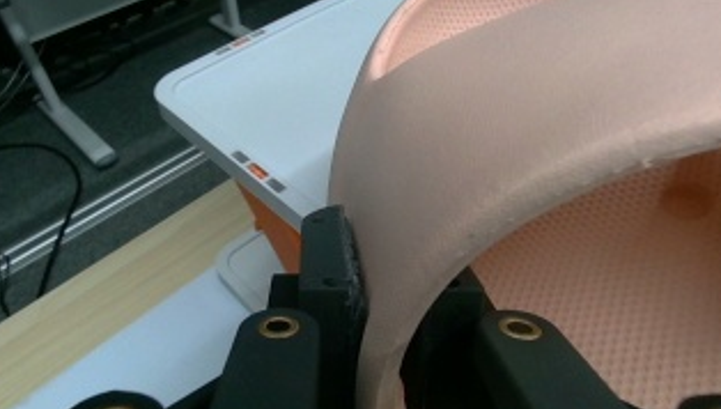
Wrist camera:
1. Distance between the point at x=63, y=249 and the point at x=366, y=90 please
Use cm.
~137.5 centimetres.
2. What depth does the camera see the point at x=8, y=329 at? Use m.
~0.378 metres.
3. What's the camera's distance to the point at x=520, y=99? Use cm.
~7.9 centimetres.
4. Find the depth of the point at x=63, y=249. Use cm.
~125.4 centimetres.
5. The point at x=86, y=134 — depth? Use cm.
~150.9 centimetres.
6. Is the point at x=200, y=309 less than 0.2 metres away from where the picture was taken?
No.
